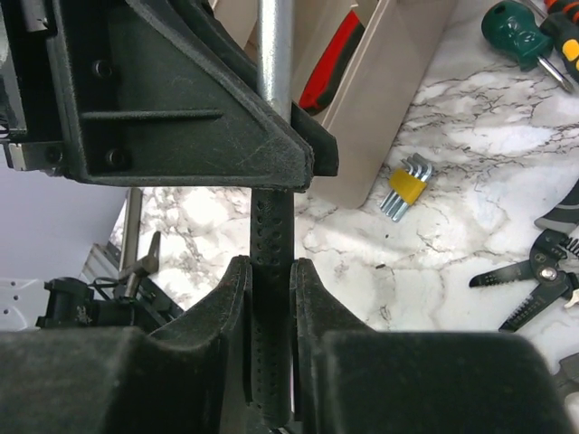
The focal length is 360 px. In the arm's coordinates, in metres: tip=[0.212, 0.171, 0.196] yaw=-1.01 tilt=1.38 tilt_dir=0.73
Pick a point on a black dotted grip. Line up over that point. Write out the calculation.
Black dotted grip: pixel (271, 235)
Where the gripper would land: (435, 320)
Gap right in the picture ≈ 0.013 m (measured parallel to the ground, though from here the point appears left of the landing spot)
Gap up in the picture ≈ 0.005 m
Picture right, in the arm's axes = (cos(yaw), sin(yaw)) = (cos(-1.01), sin(-1.01)) = (0.532, -0.847)
Picture up, in the arm's axes = (-sin(yaw), cos(yaw)) = (0.847, 0.532)
Move = gap right × picture right + gap up × picture up = 0.013 × (0.532, -0.847) + 0.005 × (0.847, 0.532) = (0.011, -0.008) m
Goal = tip + move = (0.212, 0.171) + (0.011, -0.008) = (0.223, 0.163) m
Length of the move = √(0.011² + (-0.008)²) = 0.014 m
Lined up before moving (within 0.02 m)? 0.014 < 0.02, so yes
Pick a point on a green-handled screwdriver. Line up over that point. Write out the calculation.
Green-handled screwdriver: pixel (511, 27)
Where the gripper would land: (435, 320)
Gap right in the picture ≈ 0.111 m
Gap up in the picture ≈ 0.207 m
Picture right, in the arm's axes = (cos(yaw), sin(yaw)) = (cos(-1.01), sin(-1.01)) = (0.532, -0.847)
Picture up, in the arm's axes = (-sin(yaw), cos(yaw)) = (0.847, 0.532)
Move = gap right × picture right + gap up × picture up = 0.111 × (0.532, -0.847) + 0.207 × (0.847, 0.532) = (0.234, 0.016) m
Goal = tip + move = (0.212, 0.171) + (0.234, 0.016) = (0.446, 0.187) m
Length of the move = √(0.234² + 0.016²) = 0.235 m
Lined up before moving (within 0.02 m)? 0.235 ≥ 0.02, so no
